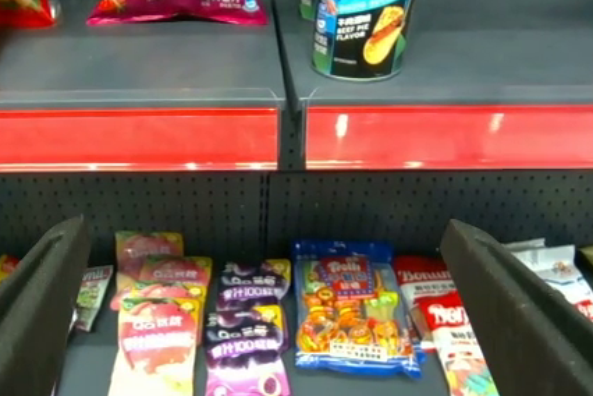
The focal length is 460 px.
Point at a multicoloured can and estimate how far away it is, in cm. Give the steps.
Position in the image: (361, 32)
Opposite edges: (313, 38), (405, 38)
Apparent span = 405 - 313 = 92 px
True span: about 6.3 cm
Distance = focal length * true span / apparent span = 460 * 6.3 / 92 = 31.5 cm
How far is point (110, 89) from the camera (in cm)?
30.8
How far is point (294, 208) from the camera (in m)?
0.72
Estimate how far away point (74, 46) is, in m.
0.39
